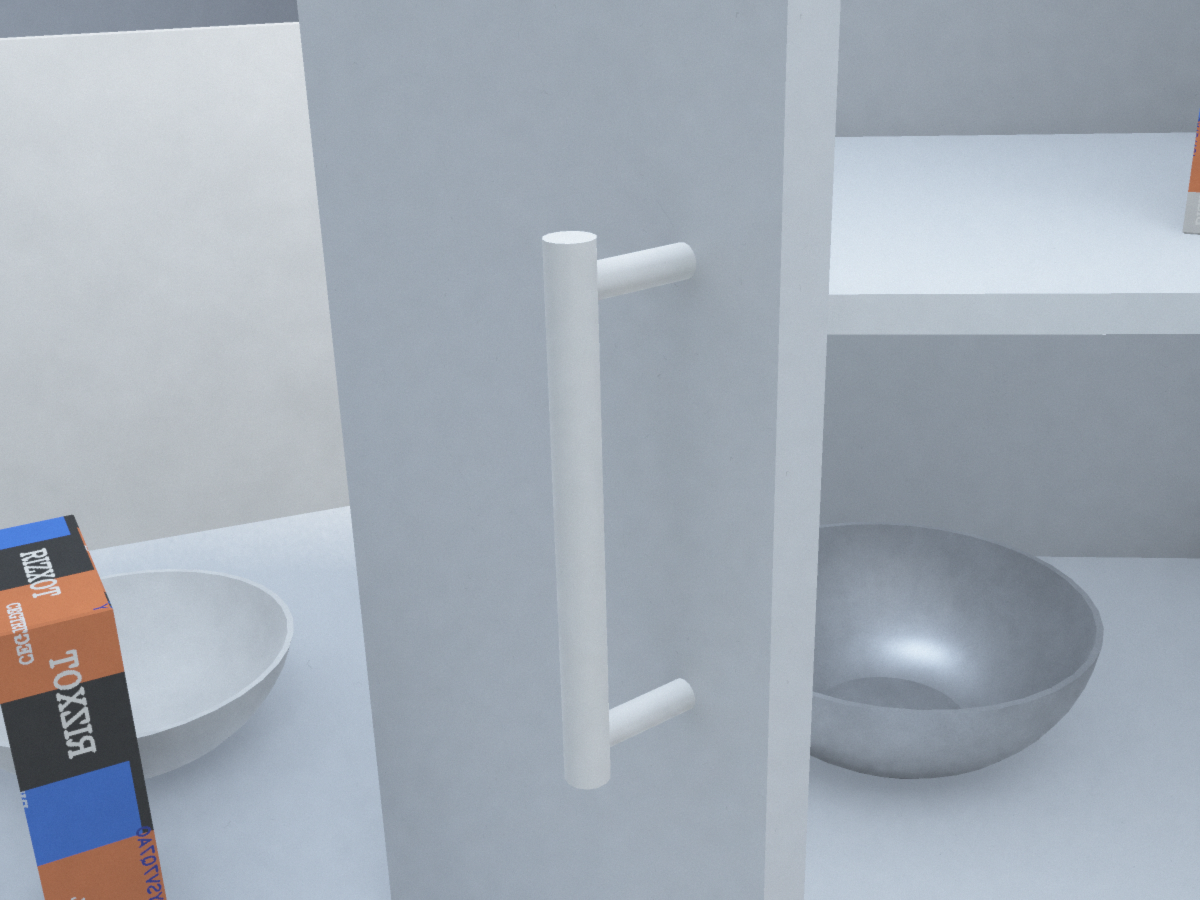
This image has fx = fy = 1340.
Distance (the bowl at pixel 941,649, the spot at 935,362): 17 centimetres.
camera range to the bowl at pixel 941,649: 67 centimetres.
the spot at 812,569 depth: 30 centimetres.
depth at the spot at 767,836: 32 centimetres.
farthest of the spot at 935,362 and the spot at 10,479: The spot at 10,479.
